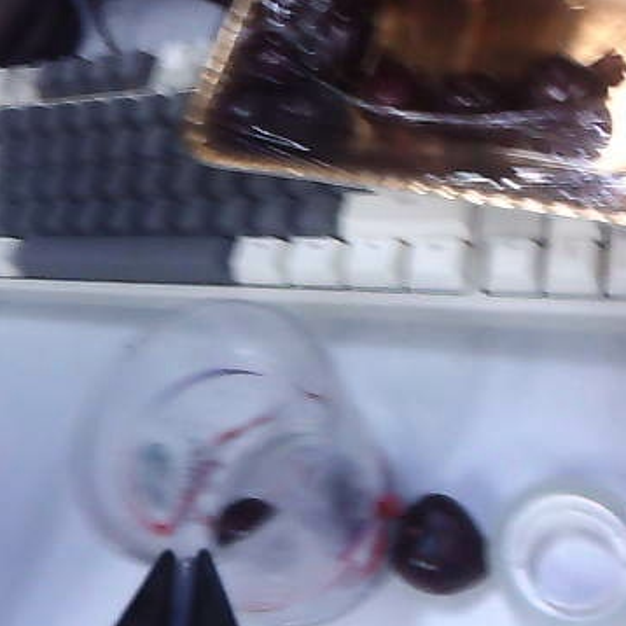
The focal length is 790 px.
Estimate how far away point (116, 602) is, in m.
0.299
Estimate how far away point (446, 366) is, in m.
0.303
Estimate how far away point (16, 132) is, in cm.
42.0
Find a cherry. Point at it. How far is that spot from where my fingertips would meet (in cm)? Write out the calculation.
Where the fingertips would meet: at (184, 557), depth ≈ 9.6 cm
Cherry: at (439, 541), depth ≈ 24.8 cm
Forward = object depth - fingertip depth = 24.8 - 9.6 = 15.2 cm
Right of the fingertips ≈ 6.5 cm
Down from the fingertips ≈ 5.4 cm
Total distance = √(forward² + right² + down²) = √(15.2² + 6.5² + 5.4²) = 17.4 cm
